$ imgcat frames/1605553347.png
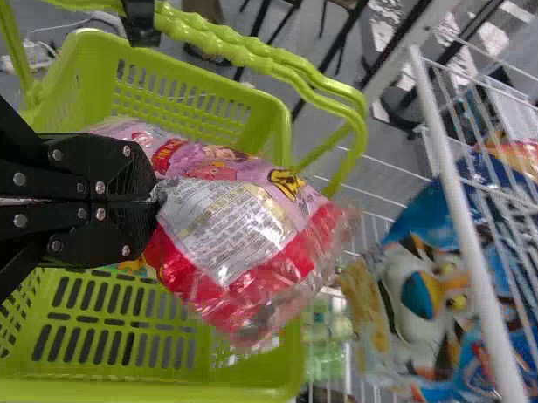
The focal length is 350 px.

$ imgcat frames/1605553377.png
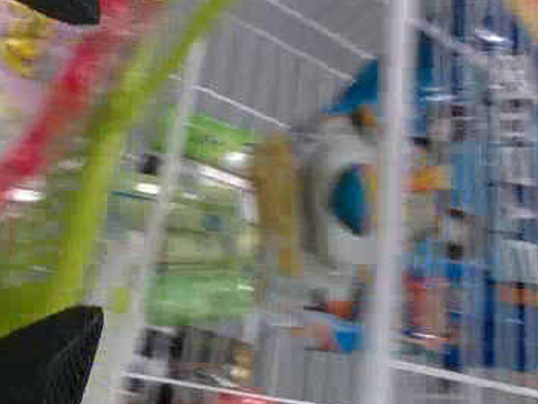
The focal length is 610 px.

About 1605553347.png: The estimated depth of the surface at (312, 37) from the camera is 2124mm.
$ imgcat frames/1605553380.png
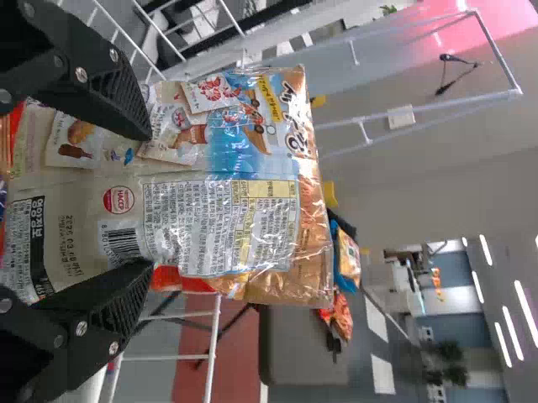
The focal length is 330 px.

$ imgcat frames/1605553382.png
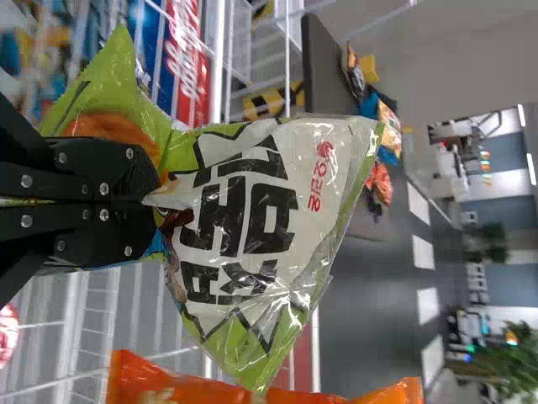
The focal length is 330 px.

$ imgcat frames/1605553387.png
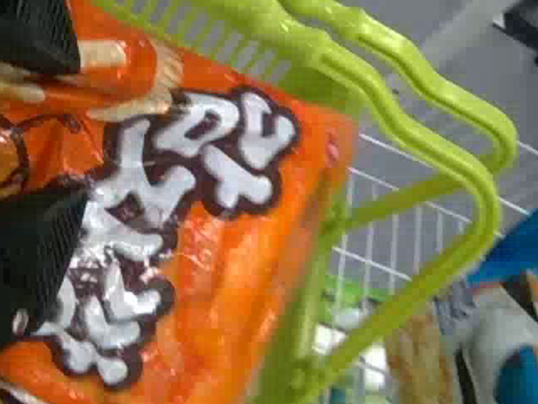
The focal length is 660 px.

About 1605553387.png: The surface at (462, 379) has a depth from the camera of 449mm.
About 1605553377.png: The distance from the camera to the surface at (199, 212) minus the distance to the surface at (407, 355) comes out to 337mm.
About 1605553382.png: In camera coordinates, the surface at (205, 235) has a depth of 151mm.
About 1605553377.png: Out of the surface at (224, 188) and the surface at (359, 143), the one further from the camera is the surface at (224, 188).
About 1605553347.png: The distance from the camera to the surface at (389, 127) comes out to 2038mm.
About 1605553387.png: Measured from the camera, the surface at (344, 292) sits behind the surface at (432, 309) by 308mm.
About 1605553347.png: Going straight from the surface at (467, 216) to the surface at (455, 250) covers 176mm.
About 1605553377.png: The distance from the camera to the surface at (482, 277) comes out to 372mm.
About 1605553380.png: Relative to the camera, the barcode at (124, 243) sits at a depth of 150mm.
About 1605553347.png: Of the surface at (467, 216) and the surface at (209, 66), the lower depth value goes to the surface at (467, 216).
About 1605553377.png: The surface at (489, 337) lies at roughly 363mm from the camera.
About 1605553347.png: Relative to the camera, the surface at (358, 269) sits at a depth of 476mm.
